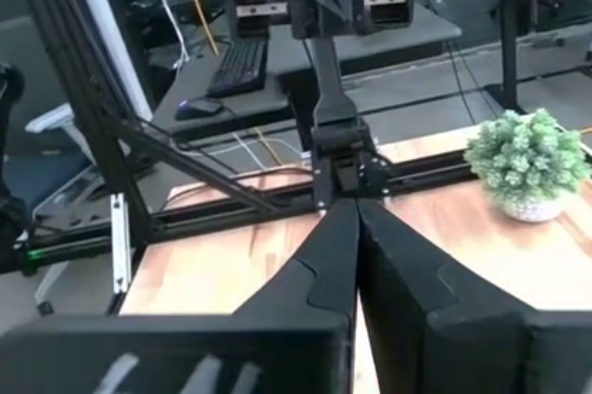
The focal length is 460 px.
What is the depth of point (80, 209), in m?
1.950
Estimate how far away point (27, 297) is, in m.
2.051
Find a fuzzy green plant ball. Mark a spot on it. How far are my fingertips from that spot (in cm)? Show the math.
Where the fingertips would meet: pixel (361, 216), depth ~ 10.9 cm
Fuzzy green plant ball: pixel (524, 154), depth ~ 58.1 cm
Ahead = object depth - fingertip depth = 58.1 - 10.9 = 47.2 cm
Right of the fingertips ~ 25.2 cm
Down from the fingertips ~ 0.3 cm
Distance = sqrt(ahead**2 + right**2 + down**2) = sqrt(47.2**2 + 25.2**2 + 0.3**2) = 53.5 cm
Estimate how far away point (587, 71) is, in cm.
294.9
